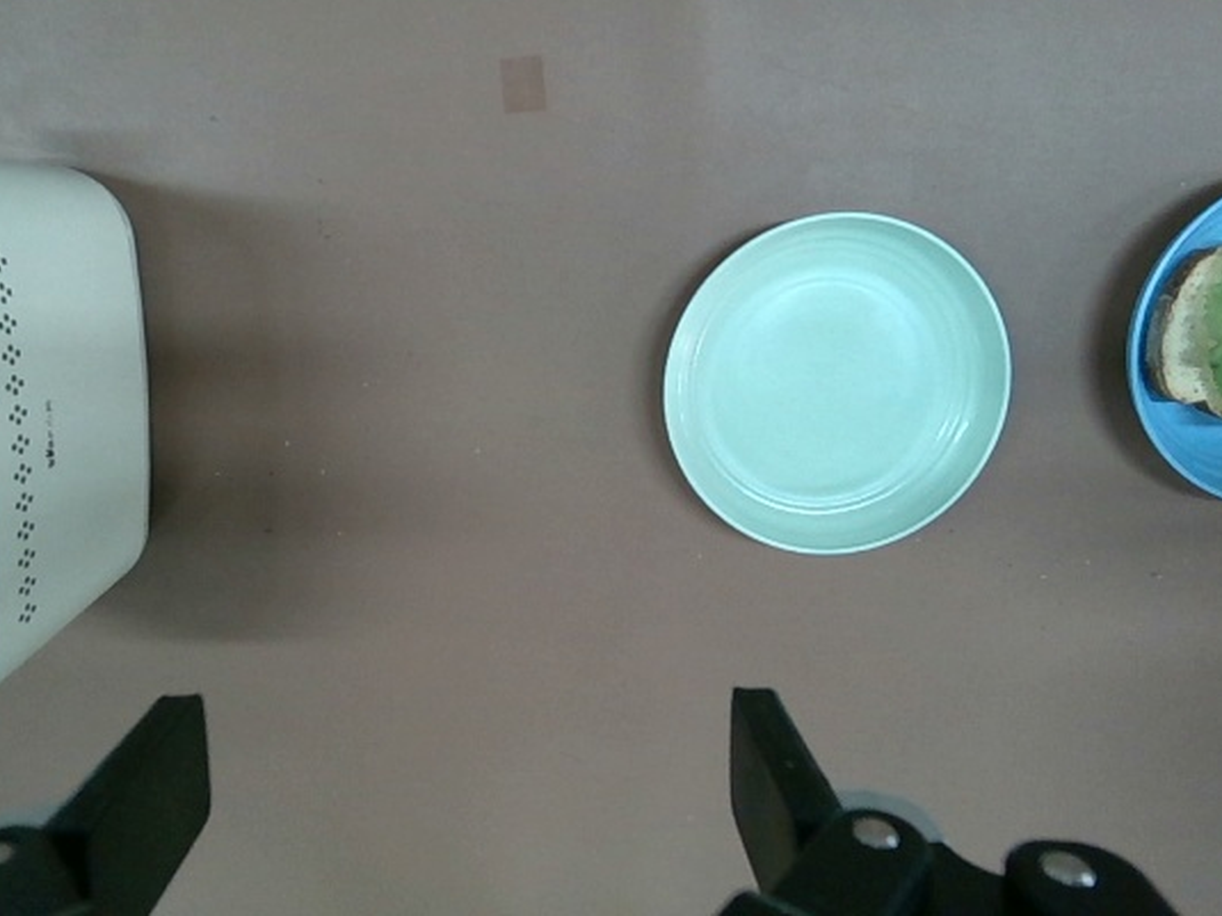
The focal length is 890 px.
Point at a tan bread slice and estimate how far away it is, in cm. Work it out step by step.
Location: (1179, 334)
Endpoints: (1191, 259), (1191, 403)
Span in the image = 403 - 259 = 144 px
Real span: about 8.3 cm
Distance = focal length * real span / span in the image = 890 * 8.3 / 144 = 51.3 cm
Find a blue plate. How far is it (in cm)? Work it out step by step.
Location: (839, 357)
Endpoints: (713, 507), (962, 258)
Span in the image = sqrt((962 - 713)^2 + (507 - 258)^2) = 352 px
Real span: about 19.8 cm
Distance = focal length * real span / span in the image = 890 * 19.8 / 352 = 50.1 cm
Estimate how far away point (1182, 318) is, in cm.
50.0
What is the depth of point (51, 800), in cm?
57.5
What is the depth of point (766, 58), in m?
0.492
